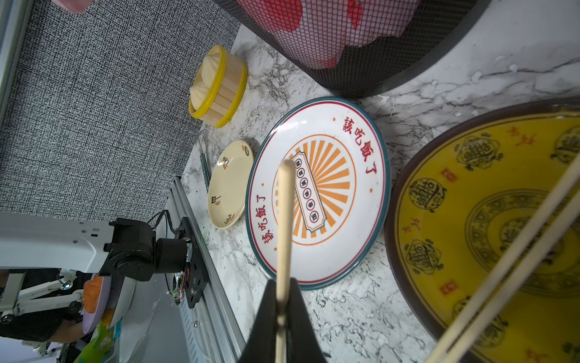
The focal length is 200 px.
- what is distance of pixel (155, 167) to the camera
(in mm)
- I'd estimate 651 millimeters.
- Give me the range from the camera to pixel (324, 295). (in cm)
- Maybe 20.3 centimeters.
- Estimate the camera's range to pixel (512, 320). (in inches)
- Pixel (512, 320) sits about 4.5 inches away.
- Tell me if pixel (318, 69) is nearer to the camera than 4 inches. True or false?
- false
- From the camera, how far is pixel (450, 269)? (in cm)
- The camera is 13.9 centimeters from pixel (450, 269).
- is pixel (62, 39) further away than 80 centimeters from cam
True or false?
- false
